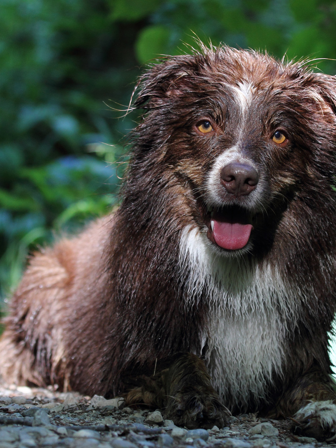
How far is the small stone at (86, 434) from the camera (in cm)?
212.9
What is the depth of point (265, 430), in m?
2.580
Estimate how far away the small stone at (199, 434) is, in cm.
232.8
